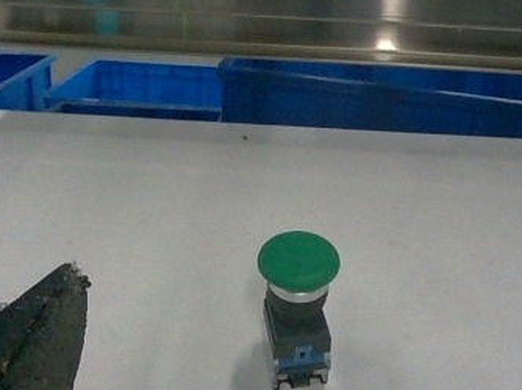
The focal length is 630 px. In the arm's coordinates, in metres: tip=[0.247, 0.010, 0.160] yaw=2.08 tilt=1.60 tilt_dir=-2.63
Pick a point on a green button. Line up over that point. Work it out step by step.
Green button: at (299, 306)
Where the gripper would land: below the picture
Offset right in the picture ≈ -0.003 m
Offset up in the picture ≈ 0.140 m
Picture right, in the arm's axes = (cos(yaw), sin(yaw)) = (cos(2.08), sin(2.08)) = (-0.487, 0.873)
Picture up, in the arm's axes = (-sin(yaw), cos(yaw)) = (-0.873, -0.487)
Move = offset right × picture right + offset up × picture up = -0.003 × (-0.487, 0.873) + 0.140 × (-0.873, -0.487) = (-0.121, -0.071) m
Target = tip + move = (0.247, 0.010) + (-0.121, -0.071) = (0.126, -0.061) m
Distance to move = √((-0.121)² + (-0.071)²) = 0.140 m
Lined up before the move (within 0.02 m)? 0.140 ≥ 0.02, so no
